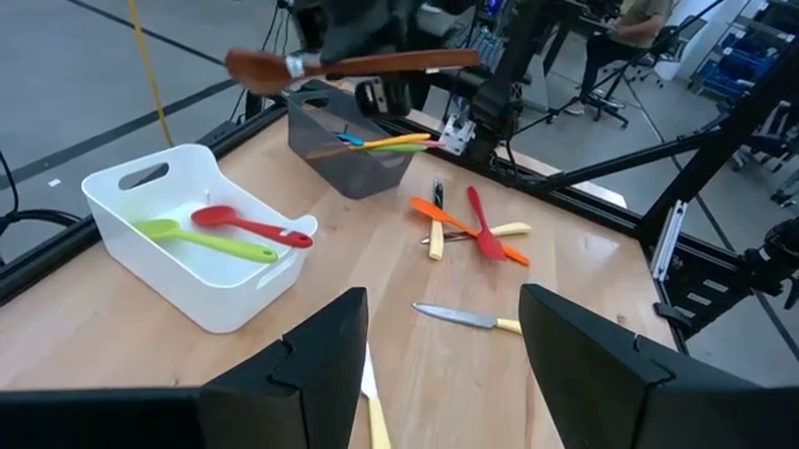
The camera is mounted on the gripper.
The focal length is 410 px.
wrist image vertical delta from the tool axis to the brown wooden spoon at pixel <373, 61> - 3 inches up
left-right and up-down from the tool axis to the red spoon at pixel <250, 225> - 7 inches to the left, 3 inches down
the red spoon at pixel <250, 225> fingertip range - 14 inches
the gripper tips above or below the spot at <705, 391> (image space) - above
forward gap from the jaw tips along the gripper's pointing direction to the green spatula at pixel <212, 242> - 10 inches
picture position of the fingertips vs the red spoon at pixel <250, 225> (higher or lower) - lower
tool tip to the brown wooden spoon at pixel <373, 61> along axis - 9 inches
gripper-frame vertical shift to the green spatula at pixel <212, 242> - 4 inches down
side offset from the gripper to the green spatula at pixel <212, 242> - 8 inches to the left
